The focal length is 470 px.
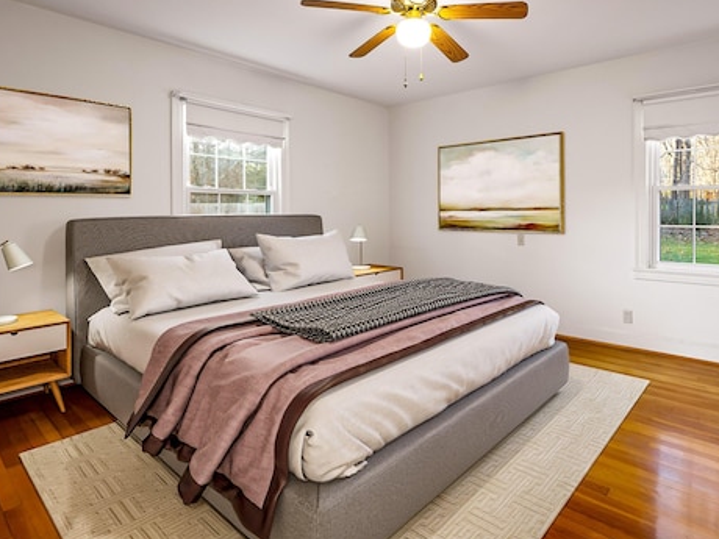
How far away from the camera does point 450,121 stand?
510cm

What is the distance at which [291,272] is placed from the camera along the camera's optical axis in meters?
3.61

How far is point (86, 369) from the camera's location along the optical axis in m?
3.23

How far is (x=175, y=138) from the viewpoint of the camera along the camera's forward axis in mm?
3892

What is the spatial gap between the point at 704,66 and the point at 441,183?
2623mm

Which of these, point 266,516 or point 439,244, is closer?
point 266,516

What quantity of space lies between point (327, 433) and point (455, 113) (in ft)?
14.2

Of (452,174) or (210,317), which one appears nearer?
(210,317)

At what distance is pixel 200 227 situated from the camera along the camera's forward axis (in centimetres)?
388

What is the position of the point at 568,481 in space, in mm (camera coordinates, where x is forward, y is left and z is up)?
(2048, -952, -968)

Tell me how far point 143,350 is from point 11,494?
76cm

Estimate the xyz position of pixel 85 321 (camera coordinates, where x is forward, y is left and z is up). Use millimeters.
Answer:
(3340, 1810, -343)

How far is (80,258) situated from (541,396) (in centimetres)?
310

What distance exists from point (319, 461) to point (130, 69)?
3.36m

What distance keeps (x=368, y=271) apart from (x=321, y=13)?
2337 mm

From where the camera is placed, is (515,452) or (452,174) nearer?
(515,452)

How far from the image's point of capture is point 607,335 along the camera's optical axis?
13.4 ft

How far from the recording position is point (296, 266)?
3627 millimetres

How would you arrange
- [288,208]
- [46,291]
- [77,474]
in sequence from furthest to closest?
[288,208], [46,291], [77,474]

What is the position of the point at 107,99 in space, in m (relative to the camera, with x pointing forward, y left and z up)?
(3.54, 1.78, 1.21)

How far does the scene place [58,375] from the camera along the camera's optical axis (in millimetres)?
3033

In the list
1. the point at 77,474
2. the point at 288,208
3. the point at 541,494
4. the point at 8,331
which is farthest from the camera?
the point at 288,208

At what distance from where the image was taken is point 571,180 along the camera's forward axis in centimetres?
421
